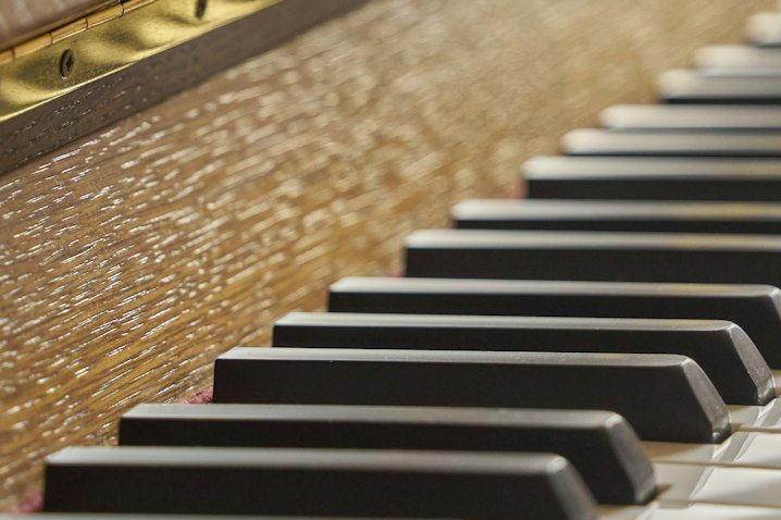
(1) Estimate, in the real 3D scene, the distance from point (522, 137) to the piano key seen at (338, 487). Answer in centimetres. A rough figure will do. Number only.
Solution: 21
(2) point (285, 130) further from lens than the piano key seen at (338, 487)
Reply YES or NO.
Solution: YES.
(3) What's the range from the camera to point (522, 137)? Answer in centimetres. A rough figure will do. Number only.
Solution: 63
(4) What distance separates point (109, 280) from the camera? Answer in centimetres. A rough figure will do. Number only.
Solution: 48
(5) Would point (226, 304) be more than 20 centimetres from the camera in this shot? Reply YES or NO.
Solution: YES.
